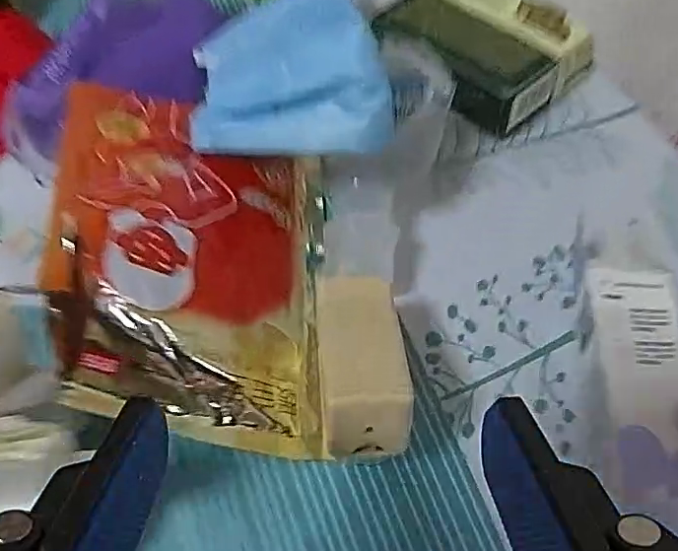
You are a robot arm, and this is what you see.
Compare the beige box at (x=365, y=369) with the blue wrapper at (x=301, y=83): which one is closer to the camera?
The beige box.

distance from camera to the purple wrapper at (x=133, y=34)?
244 millimeters.

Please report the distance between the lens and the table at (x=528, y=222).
261 millimeters.

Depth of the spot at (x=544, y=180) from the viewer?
274 millimeters.

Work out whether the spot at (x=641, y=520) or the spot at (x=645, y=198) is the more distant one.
The spot at (x=645, y=198).

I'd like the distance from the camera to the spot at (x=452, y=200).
267 millimeters.

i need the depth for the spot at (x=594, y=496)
83 millimeters.

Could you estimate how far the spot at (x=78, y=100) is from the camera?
232 millimeters.

